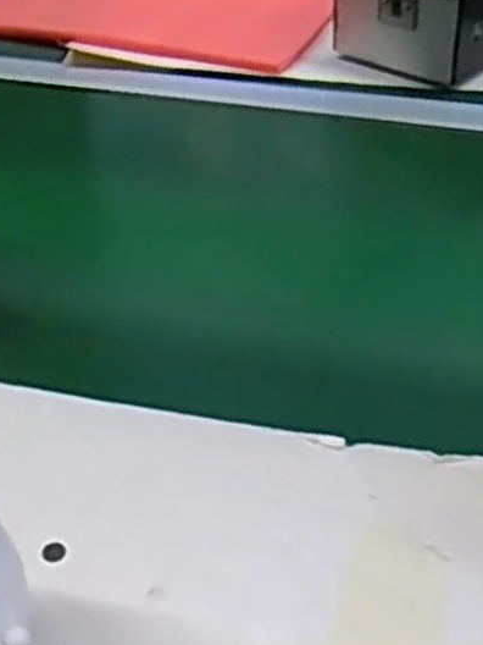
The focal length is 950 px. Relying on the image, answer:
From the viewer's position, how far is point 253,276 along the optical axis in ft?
4.707

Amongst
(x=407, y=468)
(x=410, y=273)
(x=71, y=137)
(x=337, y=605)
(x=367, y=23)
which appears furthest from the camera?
(x=410, y=273)

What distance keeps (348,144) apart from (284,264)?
20.0 centimetres

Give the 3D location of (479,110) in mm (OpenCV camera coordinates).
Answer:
(197, -173, 795)

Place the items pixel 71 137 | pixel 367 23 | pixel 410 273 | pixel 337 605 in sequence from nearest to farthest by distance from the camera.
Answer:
pixel 337 605 → pixel 367 23 → pixel 71 137 → pixel 410 273

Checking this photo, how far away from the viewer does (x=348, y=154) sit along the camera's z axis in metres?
1.341

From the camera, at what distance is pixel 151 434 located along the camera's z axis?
48.3 centimetres

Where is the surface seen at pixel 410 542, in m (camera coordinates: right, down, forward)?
(0.077, 0.101, 0.424)

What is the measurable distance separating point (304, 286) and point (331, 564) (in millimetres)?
1030

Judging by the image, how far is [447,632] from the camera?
38.6 cm

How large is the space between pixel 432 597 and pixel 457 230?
1053mm

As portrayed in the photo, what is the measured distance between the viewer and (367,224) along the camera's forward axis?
1389 mm

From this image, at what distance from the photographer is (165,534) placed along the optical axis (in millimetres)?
438

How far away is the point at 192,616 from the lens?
1.306 feet

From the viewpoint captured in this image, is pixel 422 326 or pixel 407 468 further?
pixel 422 326

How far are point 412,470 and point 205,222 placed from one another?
0.964 m

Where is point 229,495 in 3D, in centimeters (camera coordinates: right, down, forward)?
(-0.6, 8.3, 45.2)

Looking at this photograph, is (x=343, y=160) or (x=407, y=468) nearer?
(x=407, y=468)

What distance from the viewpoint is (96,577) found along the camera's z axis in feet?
1.379

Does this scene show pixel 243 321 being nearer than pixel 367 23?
No

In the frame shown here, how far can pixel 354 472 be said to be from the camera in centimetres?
45.7

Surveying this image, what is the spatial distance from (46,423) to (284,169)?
3.014 feet

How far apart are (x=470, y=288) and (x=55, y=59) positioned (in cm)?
76.2
